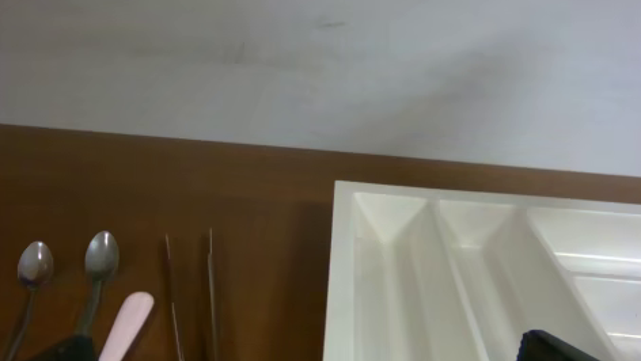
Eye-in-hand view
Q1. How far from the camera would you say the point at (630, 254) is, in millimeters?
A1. 425 mm

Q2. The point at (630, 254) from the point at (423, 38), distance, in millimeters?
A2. 327 mm

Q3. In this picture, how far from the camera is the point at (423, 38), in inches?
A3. 21.8 in

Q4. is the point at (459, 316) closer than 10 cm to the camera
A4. No

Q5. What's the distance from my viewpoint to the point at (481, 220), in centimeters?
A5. 42.0 cm

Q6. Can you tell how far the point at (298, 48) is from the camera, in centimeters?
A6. 56.8 cm

